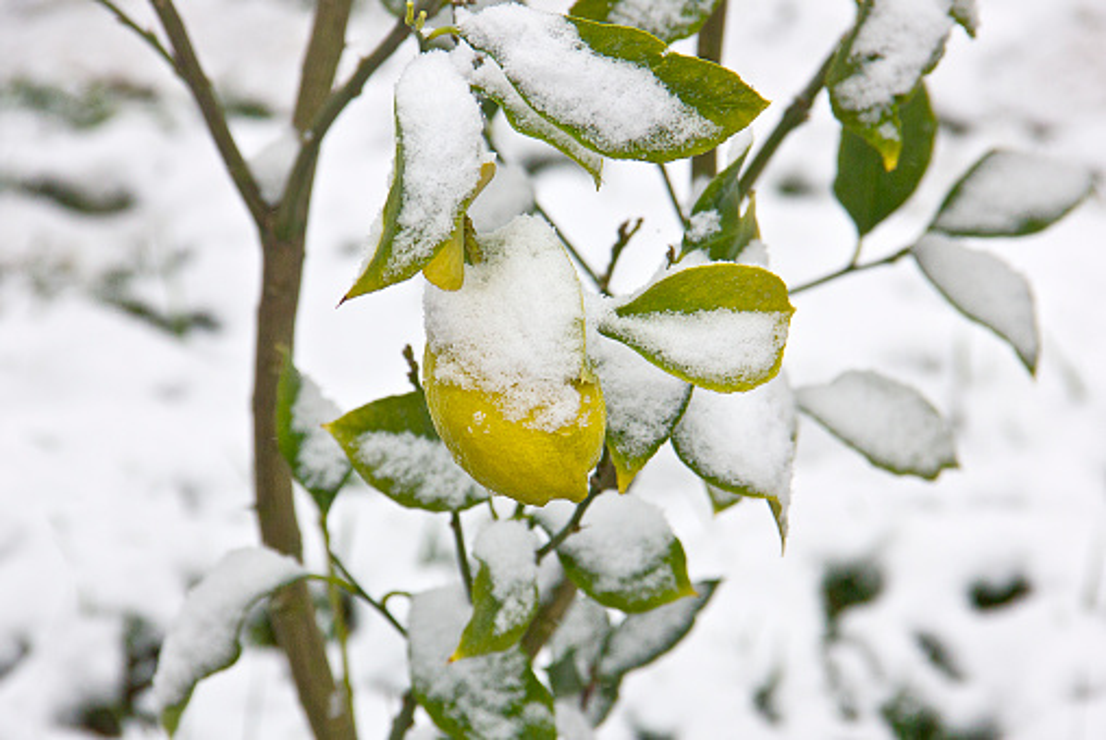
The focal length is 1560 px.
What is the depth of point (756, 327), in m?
0.544
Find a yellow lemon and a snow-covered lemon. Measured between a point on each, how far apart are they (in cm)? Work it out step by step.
Yellow lemon: at (517, 440), depth ≈ 54.4 cm
Snow-covered lemon: at (514, 368), depth ≈ 53.5 cm
Offset across the image ≈ 2.5 cm
Depth offset = 54.4 - 53.5 = 0.9 cm
Distance = √(offset across the image² + depth offset²) = √(2.5² + 0.9²) = 2.7 cm
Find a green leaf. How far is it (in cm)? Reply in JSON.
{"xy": [427, 177], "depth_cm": 48.9}
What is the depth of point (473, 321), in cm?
54.1
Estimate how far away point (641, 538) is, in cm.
75.1
